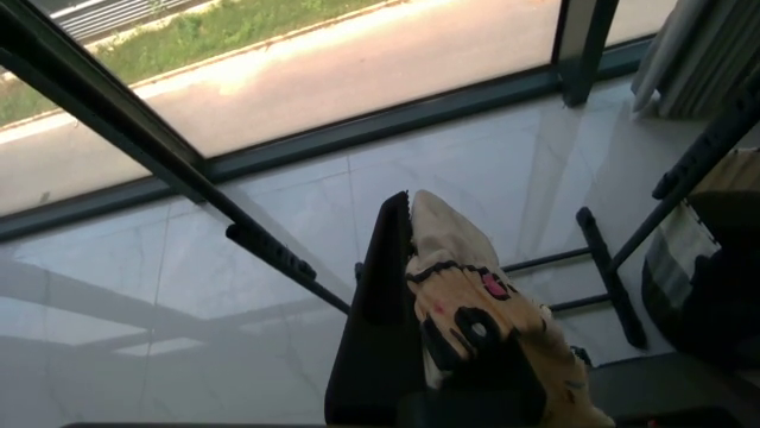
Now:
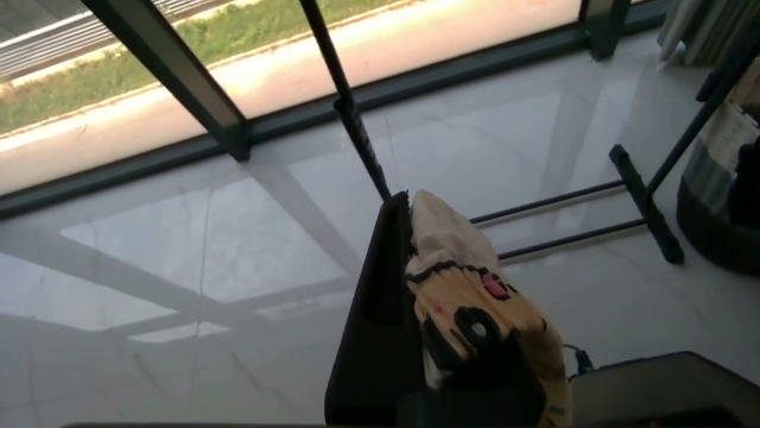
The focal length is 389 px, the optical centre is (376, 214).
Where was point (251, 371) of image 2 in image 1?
[191, 407]
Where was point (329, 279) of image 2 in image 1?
[277, 325]
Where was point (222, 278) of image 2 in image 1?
[178, 309]
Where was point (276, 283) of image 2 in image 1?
[226, 321]
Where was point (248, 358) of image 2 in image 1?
[191, 393]
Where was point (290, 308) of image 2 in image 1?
[236, 349]
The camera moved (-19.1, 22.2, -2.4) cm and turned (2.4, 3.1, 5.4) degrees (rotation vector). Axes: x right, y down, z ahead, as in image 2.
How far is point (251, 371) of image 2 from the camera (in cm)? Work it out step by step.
In image 1: (191, 407)
Lens distortion: small
With the camera's turn undone = (191, 407) rotated by (-2.4, -3.1, -5.4) degrees = (181, 452)
Disparity in y = 452 − 371 = 81 px
Pixels from centre = 452 − 214 = 238 px
Depth = (focal length × move down − pixels from centre × move ahead) ÷ disparity = (389 × 22.2 − 238 × (-2.4)) ÷ 81 = (8635.8 − (-571.2)) ÷ 81 = 9207 ÷ 81 = 113.7 cm
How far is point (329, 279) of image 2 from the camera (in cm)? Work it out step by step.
In image 1: (277, 325)
Lens distortion: small
With the camera's turn undone = (277, 325) rotated by (-2.4, -3.1, -5.4) degrees = (265, 355)
Disparity in y = 355 − 279 = 76 px
Pixels from centre = 355 − 214 = 141 px
Depth = (focal length × move down − pixels from centre × move ahead) ÷ disparity = (389 × 22.2 − 141 × (-2.4)) ÷ 76 = (8635.8 − (-338.4)) ÷ 76 = 8974.2 ÷ 76 = 118.1 cm
